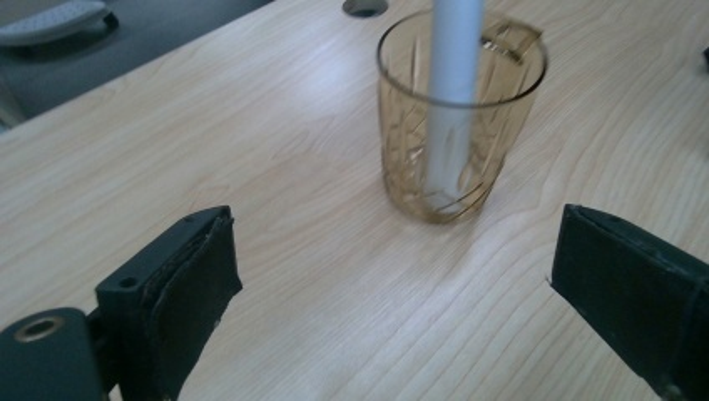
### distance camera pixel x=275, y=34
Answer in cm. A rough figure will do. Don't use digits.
thirty-six centimetres

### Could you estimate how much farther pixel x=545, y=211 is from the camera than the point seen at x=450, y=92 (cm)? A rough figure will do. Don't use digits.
four centimetres

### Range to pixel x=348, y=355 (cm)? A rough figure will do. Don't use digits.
nineteen centimetres

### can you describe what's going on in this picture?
an amber-tinted glass stands on a light wood-grain table with a white, rod-shaped object sticking up out of it. two dark gripper fingers are open in the foreground, one on each side. a bit of dark floor shows past the table edge at the top left.

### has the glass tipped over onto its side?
no, it's upright

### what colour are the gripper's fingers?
black

